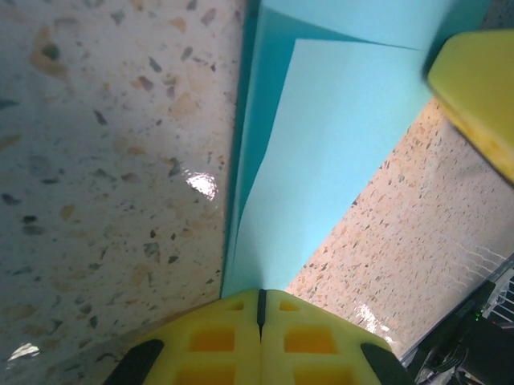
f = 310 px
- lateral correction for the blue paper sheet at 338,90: 19 mm to the right
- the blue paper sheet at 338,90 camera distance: 78 mm
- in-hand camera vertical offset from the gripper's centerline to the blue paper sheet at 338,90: 60 mm up
